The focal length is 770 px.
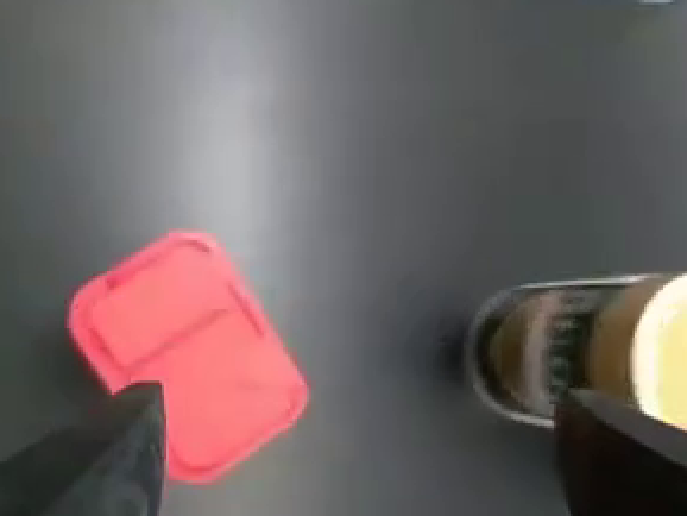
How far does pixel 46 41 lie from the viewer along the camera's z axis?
285mm

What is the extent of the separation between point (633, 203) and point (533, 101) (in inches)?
2.67

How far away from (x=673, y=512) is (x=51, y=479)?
62mm

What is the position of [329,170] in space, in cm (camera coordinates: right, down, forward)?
(-0.7, -3.6, 31.8)

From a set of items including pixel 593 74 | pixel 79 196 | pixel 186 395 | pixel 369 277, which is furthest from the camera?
pixel 593 74

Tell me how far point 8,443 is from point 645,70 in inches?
12.71

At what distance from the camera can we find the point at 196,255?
22.1 cm

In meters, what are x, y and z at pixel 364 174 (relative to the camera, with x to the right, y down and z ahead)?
(0.008, -0.034, 0.323)

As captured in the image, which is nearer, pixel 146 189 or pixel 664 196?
pixel 146 189

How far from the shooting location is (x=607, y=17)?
36.8cm

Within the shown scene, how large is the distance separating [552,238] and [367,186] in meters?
0.090

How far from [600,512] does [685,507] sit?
0.017 metres

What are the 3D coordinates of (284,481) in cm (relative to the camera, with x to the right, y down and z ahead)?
(-2.4, 8.9, 30.2)

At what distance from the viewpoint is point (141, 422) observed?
0.089 metres

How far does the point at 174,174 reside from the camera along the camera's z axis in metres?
0.297

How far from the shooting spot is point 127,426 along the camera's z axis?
3.41 inches

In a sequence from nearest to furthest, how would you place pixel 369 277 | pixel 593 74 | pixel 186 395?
pixel 186 395 < pixel 369 277 < pixel 593 74

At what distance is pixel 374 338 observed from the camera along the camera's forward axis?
319mm

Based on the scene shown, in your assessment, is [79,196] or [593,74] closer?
[79,196]

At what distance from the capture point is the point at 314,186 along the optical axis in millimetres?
316

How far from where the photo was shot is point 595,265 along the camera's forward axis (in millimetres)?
356

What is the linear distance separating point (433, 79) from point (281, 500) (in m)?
0.188

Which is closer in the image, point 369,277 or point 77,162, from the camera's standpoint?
point 77,162
